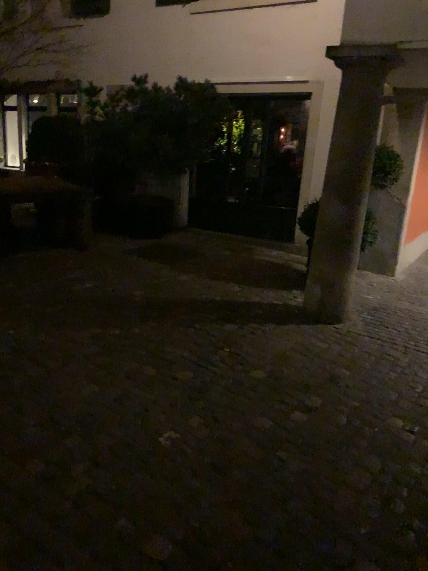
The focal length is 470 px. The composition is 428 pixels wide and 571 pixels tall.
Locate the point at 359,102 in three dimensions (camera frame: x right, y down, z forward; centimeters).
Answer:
(113, -137, 367)

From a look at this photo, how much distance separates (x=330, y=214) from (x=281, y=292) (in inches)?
43.3

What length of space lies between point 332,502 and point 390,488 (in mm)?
306

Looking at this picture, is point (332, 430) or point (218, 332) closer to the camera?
point (332, 430)

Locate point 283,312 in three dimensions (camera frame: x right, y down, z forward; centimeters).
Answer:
(62, 29, 422)

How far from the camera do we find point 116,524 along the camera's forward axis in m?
1.82

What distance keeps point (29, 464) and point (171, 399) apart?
2.82ft

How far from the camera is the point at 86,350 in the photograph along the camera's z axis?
10.4 ft

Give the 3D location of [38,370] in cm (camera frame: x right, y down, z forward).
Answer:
(-106, 55, 286)

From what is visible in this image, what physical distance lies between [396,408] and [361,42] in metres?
2.75

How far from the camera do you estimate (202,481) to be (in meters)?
2.08

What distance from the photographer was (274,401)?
2.80 meters

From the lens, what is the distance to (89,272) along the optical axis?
190 inches

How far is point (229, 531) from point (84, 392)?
1.20 m

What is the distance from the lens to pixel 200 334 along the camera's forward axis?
11.9 feet

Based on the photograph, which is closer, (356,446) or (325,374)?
(356,446)

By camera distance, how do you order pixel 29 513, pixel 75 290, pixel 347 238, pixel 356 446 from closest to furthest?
pixel 29 513 < pixel 356 446 < pixel 347 238 < pixel 75 290

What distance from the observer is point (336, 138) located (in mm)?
3854

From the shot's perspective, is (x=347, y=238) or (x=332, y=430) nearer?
(x=332, y=430)

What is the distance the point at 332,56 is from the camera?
3680 mm

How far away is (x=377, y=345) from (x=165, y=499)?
236 cm

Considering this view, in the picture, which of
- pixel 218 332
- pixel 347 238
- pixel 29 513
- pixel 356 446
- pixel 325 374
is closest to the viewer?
pixel 29 513

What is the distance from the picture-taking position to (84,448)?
2219mm
